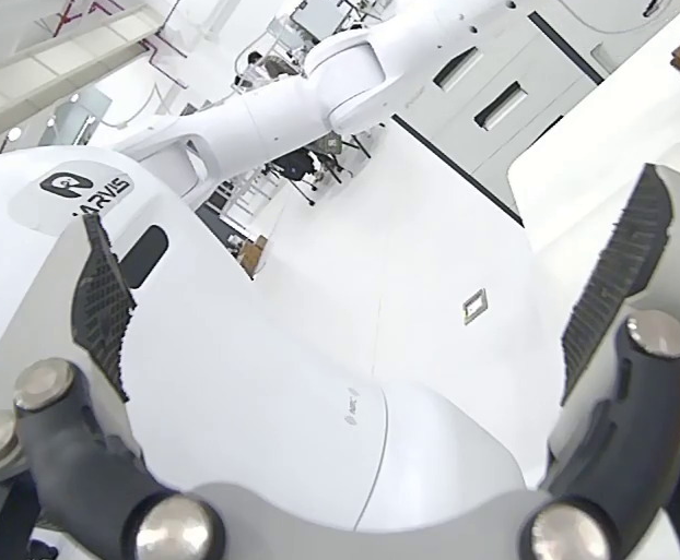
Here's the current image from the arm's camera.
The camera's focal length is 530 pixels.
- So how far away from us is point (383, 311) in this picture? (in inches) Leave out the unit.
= 115.4
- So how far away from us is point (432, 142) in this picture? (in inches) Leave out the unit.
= 44.1
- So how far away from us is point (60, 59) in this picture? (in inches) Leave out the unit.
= 206.5
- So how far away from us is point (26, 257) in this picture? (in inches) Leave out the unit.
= 14.0
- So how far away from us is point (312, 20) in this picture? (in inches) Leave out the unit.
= 204.9
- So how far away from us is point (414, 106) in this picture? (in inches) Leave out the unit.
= 42.2
